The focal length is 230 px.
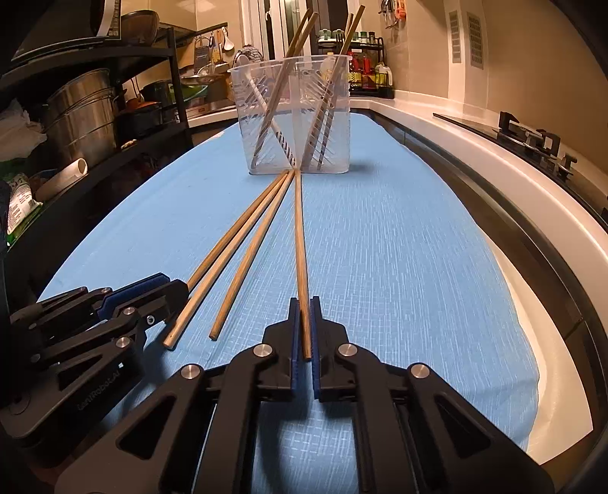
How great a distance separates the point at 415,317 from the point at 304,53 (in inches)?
66.06

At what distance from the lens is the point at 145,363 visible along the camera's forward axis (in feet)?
0.338

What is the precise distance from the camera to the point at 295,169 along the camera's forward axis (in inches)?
11.81

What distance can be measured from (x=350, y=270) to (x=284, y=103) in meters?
0.222

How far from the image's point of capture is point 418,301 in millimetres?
128

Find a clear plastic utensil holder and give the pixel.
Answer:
[294, 114]

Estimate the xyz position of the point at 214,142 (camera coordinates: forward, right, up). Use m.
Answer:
(0.540, -0.236, 0.281)

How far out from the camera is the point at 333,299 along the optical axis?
0.137 m

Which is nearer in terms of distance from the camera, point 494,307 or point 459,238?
point 494,307

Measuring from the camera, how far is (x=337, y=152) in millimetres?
278

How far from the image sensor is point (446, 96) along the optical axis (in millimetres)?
804

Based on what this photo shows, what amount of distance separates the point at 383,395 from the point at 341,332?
4.0 centimetres

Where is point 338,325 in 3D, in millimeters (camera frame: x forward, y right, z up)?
(99, 16, -34)

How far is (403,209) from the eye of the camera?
0.693 ft

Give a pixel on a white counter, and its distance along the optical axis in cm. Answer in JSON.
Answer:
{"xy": [475, 152], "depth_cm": 23.9}

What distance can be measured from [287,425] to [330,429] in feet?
0.063

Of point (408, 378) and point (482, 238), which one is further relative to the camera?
point (482, 238)

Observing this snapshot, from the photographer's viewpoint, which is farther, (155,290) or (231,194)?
(231,194)

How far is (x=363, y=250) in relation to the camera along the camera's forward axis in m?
0.169
